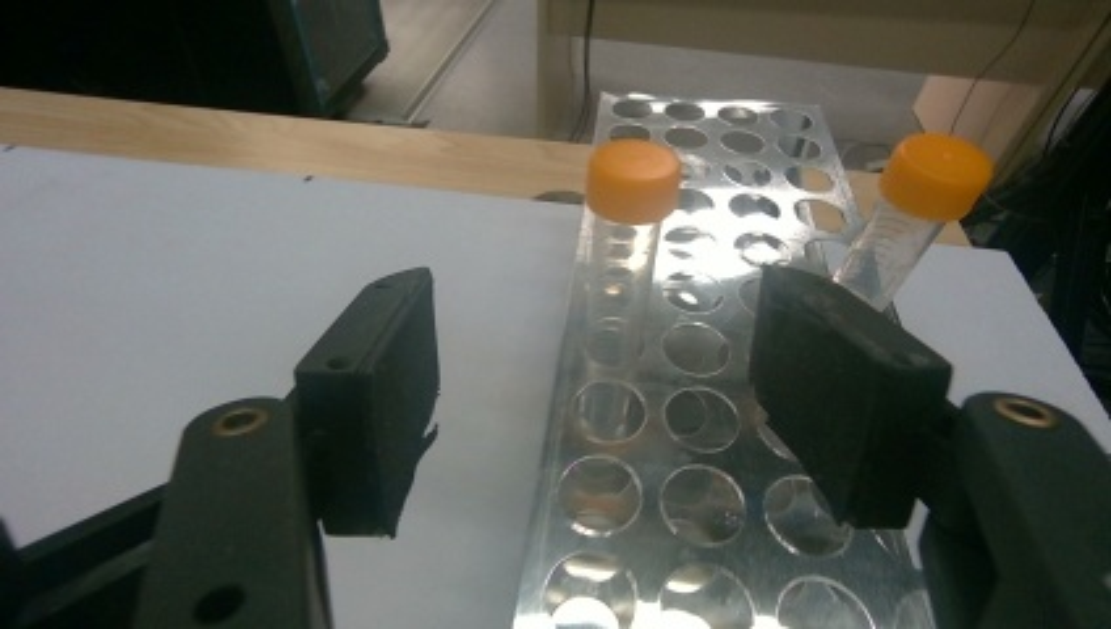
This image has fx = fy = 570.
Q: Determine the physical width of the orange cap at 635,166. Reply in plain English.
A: I'd put it at 2 cm.
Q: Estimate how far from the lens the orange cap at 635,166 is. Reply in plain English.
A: I'd estimate 12 cm.
